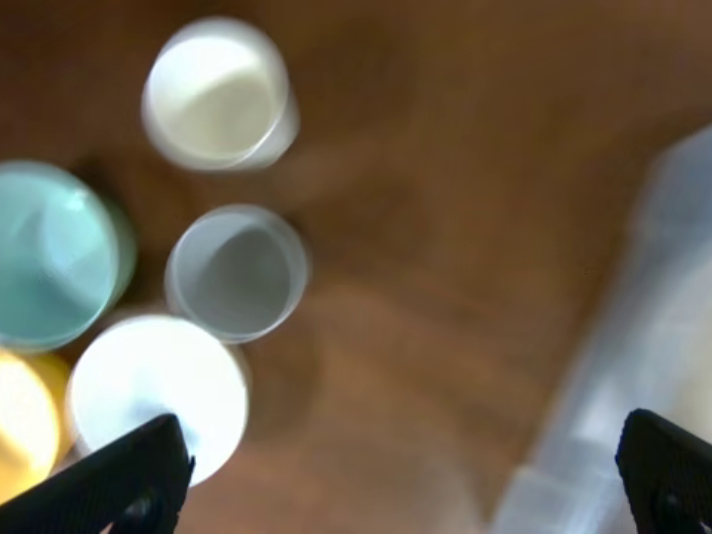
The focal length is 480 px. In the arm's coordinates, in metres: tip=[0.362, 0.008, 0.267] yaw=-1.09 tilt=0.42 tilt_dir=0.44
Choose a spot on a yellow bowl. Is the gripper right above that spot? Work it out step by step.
Yellow bowl: pixel (0, 444)
Spot straight below the gripper: (401, 298)
Error right in the picture ≈ -0.309 m
Error up in the picture ≈ -0.117 m
Picture right, in the arm's axes = (cos(yaw), sin(yaw)) = (cos(-1.09), sin(-1.09)) = (0.462, -0.887)
Picture up, in the arm's axes = (-sin(yaw), cos(yaw)) = (0.887, 0.462)
Move = error right * picture right + error up * picture up = -0.309 * (0.462, -0.887) + (-0.117) * (0.887, 0.462) = (-0.247, 0.220) m
Goal = tip + move = (0.362, 0.008) + (-0.247, 0.220) = (0.115, 0.228) m
Distance to move = sqrt((-0.247)^2 + 0.220^2) = 0.331 m
Lined up (within 0.02 m)? 0.331 >= 0.02, so no
